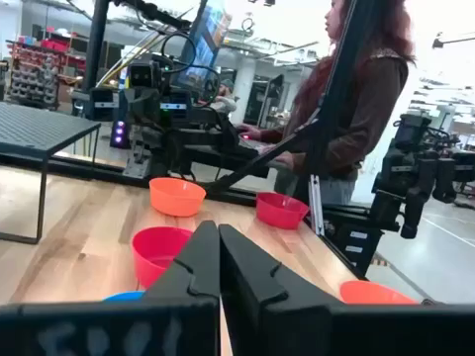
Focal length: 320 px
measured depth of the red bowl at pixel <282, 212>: 65.6 cm.
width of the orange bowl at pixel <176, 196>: 9.7 cm.
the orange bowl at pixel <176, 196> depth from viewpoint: 59.9 cm.
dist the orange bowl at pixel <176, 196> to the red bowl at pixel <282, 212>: 22.4 cm.
